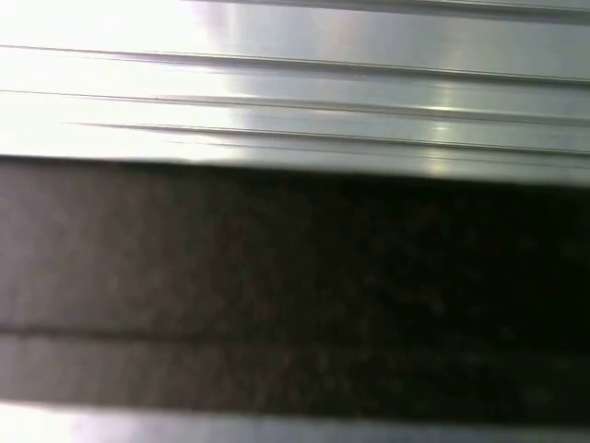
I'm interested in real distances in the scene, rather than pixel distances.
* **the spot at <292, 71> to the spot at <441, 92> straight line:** 8 cm
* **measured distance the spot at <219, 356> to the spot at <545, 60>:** 23 cm
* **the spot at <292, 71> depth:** 19 cm
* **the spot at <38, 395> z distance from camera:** 17 cm
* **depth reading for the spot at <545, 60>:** 19 cm
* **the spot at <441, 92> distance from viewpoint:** 19 cm
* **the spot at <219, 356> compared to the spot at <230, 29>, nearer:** the spot at <219, 356>
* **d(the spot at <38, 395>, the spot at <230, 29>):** 20 cm
